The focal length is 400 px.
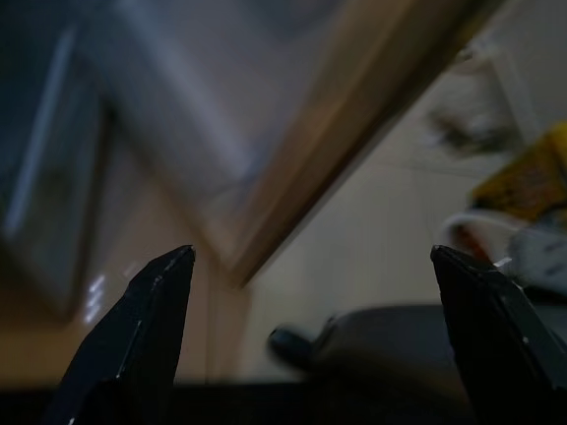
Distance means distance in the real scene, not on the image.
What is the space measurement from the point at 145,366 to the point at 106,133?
89.4 cm

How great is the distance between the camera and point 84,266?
0.745 meters

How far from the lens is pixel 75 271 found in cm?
72.0

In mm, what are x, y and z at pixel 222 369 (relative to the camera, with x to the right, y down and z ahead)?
(-105, 274, 698)

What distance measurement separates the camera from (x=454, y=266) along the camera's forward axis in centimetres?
9.5

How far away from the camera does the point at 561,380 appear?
0.065 m

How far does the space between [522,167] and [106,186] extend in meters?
0.941

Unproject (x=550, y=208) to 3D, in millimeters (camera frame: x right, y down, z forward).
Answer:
(580, -10, 859)

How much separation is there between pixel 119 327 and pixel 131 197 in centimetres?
82.0

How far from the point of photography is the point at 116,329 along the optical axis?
0.073 meters

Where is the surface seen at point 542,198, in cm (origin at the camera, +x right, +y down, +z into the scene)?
(57.7, -3.2, 87.9)

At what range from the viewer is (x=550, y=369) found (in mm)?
67

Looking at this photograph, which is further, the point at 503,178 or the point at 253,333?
the point at 503,178

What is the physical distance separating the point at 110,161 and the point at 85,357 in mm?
868

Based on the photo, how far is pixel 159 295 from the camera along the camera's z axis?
8.4cm

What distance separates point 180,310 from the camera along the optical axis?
98 millimetres

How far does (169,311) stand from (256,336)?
686 mm

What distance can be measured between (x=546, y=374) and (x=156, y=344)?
7.0cm

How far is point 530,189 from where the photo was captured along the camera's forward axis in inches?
35.78
